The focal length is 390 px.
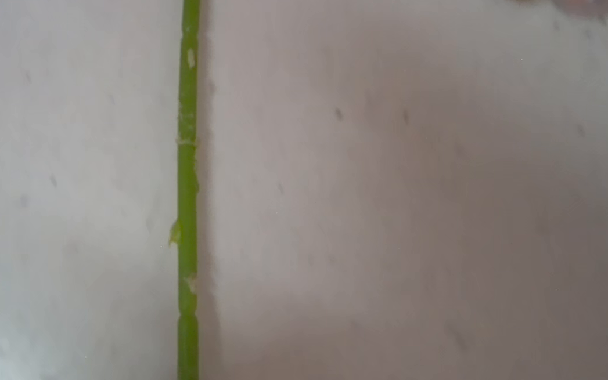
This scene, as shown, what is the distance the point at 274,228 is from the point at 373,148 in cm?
3.5

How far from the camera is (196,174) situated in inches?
4.03

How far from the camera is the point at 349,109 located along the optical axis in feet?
0.388

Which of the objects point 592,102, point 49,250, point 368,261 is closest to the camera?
point 49,250

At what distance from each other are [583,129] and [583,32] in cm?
2.8

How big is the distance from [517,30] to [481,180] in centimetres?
4.4

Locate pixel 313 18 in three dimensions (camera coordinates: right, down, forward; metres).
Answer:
(0.001, -0.045, 0.118)

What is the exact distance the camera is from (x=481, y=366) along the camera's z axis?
12.2cm

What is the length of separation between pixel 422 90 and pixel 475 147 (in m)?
0.021

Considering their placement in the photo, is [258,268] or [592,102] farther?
[592,102]

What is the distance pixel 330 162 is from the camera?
0.115 metres

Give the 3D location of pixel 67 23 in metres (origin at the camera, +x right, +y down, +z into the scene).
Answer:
(-0.064, -0.043, 0.096)

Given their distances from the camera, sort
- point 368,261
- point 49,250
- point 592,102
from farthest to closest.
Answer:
point 592,102, point 368,261, point 49,250

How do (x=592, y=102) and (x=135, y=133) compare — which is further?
(x=592, y=102)

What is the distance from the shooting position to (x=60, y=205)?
9.0 cm

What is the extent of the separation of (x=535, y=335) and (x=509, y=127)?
0.054 metres

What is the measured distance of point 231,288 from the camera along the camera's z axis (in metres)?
0.102

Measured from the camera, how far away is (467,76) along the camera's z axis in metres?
0.131

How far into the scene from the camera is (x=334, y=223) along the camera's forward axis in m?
0.113

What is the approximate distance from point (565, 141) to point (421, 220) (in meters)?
0.049

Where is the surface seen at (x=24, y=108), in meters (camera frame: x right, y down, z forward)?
(-0.074, -0.021, 0.090)

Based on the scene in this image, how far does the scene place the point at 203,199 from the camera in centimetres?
10.2
